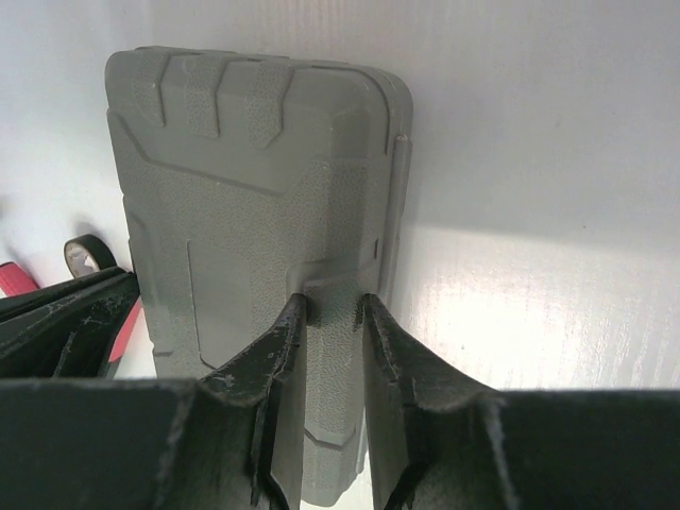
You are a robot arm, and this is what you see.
Can you tell how far the point at column 206, row 170 is from the camera (inches)? Reply in plain English.
Looking through the camera, the point at column 206, row 170 is about 5.9 inches away.
Let me know the depth of the point at column 54, row 351. Use inches. Reply in plain English.
The depth of the point at column 54, row 351 is 6.7 inches.
Can you tell how far the point at column 381, row 47 is from the camera (inches)? Reply in plain English.
The image puts the point at column 381, row 47 at a depth of 5.8 inches.
how far away is the point at column 322, row 152 from the camera in this shot
Use inches. Reply in plain English.
Looking through the camera, the point at column 322, row 152 is about 4.9 inches away.
